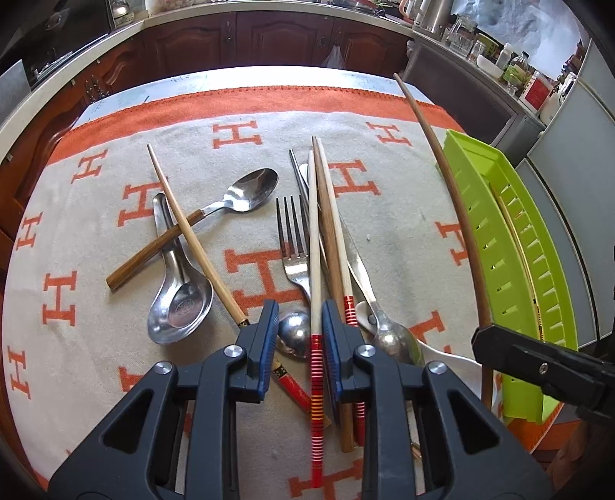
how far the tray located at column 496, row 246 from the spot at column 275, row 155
It's about 21.2cm.
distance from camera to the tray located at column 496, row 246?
It's 15.1cm away.
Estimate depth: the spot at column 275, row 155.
Approximately 20.0cm.
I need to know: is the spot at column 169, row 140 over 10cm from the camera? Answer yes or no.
yes
